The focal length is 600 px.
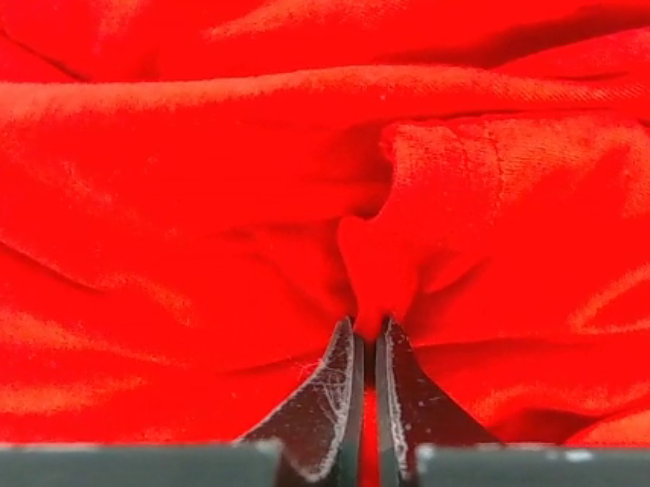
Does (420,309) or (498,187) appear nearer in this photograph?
(498,187)

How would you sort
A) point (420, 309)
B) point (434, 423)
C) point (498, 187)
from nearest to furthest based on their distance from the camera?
point (434, 423) → point (498, 187) → point (420, 309)

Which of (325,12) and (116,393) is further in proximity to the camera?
(116,393)

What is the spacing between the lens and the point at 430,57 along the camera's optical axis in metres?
0.127

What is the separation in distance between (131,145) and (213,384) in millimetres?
63

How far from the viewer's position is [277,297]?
148 mm

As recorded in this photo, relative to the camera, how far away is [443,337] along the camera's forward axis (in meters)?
0.139

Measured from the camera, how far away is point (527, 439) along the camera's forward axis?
0.142 meters

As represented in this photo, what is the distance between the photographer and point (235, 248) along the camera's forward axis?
145 millimetres

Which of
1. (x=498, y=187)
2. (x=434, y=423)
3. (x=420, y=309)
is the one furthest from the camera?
(x=420, y=309)

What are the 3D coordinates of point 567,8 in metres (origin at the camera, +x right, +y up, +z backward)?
(0.050, 0.048, -0.119)

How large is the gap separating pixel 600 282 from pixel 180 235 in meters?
0.096

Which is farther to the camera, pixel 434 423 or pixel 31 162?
pixel 31 162

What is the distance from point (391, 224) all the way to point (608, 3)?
6.4cm

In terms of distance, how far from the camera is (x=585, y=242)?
12.9 centimetres

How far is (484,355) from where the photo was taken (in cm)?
14.0

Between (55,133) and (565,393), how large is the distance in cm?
12.6

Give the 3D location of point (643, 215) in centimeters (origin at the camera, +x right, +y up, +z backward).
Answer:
(7.0, 0.6, -12.4)

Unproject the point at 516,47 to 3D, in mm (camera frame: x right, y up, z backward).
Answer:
(41, 42, -126)

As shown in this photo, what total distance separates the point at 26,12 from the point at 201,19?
0.138ft

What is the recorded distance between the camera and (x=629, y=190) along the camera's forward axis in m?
0.123

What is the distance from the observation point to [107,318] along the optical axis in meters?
0.149

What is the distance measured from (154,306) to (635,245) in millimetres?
113
